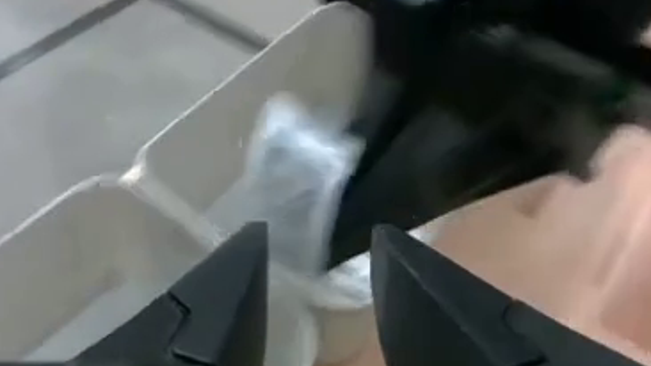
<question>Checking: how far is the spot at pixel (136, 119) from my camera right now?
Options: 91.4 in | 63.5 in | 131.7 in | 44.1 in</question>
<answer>63.5 in</answer>
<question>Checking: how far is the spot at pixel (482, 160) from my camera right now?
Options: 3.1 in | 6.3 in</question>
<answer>6.3 in</answer>
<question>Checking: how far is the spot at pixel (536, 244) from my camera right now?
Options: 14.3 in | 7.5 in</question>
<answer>14.3 in</answer>
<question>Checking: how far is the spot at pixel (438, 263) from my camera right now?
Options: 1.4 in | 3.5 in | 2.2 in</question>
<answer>3.5 in</answer>
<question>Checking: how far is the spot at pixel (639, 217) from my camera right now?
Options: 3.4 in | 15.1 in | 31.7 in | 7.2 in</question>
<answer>15.1 in</answer>
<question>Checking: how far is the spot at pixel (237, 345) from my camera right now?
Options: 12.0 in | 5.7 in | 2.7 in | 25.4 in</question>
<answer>2.7 in</answer>
